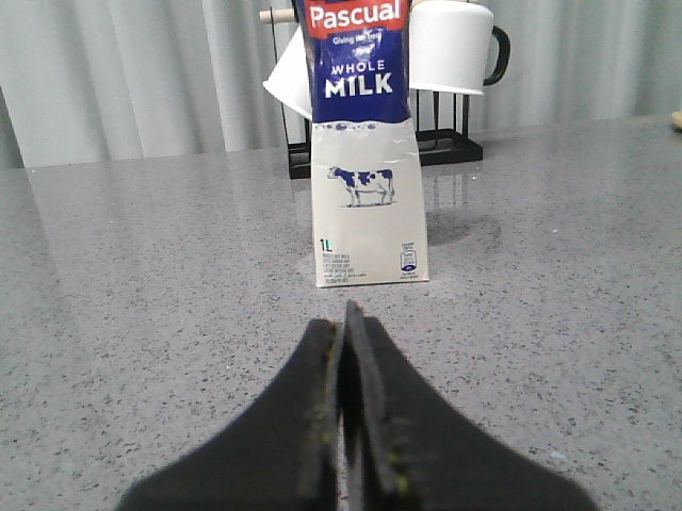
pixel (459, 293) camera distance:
32.7 cm
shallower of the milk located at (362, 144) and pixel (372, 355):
Pixel (372, 355)
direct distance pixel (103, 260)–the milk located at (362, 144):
24.9 cm
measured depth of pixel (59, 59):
71.1 cm
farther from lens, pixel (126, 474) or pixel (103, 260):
Pixel (103, 260)
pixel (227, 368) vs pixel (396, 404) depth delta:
19.7 cm
